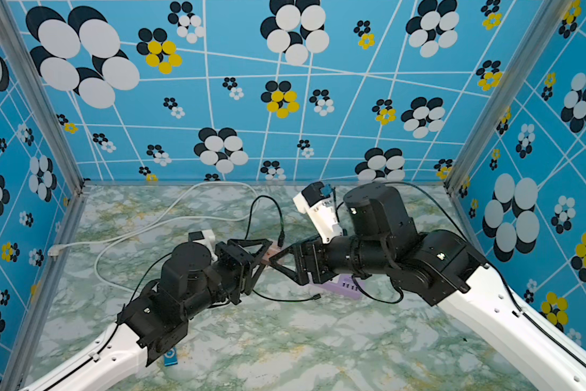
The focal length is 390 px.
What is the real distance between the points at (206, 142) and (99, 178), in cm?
38.0
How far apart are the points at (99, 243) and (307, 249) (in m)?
0.710
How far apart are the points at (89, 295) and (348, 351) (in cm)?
64.2
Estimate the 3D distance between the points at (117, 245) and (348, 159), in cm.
73.3
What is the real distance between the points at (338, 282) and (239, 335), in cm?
27.6
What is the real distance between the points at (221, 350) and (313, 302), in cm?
25.4
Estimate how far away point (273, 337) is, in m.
0.917
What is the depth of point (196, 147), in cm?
117.4
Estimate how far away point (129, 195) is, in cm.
120.2
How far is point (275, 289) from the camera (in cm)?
99.3
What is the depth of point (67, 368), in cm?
47.6
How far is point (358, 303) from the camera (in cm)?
97.3
